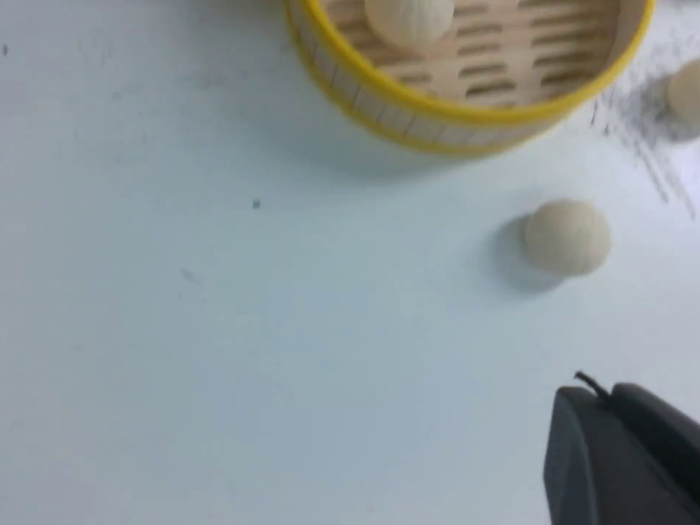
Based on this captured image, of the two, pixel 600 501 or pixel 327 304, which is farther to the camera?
pixel 327 304

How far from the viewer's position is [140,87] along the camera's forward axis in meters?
0.416

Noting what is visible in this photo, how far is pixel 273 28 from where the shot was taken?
0.434 metres

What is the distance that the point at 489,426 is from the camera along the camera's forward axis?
1.341 ft

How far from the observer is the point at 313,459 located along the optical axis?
1.283ft

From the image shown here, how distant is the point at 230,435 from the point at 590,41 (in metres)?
0.336

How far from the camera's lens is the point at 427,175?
1.415 ft

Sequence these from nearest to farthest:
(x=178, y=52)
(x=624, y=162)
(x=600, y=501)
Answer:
(x=600, y=501)
(x=178, y=52)
(x=624, y=162)

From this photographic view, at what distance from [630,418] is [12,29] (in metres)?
0.433

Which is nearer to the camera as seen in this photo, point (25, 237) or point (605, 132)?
point (25, 237)

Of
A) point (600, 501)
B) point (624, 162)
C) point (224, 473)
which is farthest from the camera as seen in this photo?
point (624, 162)

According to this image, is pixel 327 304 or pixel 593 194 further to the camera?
pixel 593 194

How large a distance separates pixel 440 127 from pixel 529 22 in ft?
0.345

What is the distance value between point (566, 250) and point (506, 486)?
0.149 metres

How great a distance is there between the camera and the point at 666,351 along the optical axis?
17.06 inches

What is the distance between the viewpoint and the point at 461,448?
1.325 ft

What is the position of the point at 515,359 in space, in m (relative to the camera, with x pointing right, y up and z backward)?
(0.105, -0.061, -0.418)

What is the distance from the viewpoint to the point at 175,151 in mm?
411

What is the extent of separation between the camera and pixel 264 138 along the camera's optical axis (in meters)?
0.421

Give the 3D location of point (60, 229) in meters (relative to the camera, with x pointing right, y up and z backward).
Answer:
(-0.173, 0.020, -0.394)

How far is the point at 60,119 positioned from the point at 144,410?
185 millimetres

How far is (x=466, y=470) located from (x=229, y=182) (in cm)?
23.0

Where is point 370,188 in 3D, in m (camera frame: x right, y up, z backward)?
(0.013, 0.048, -0.424)
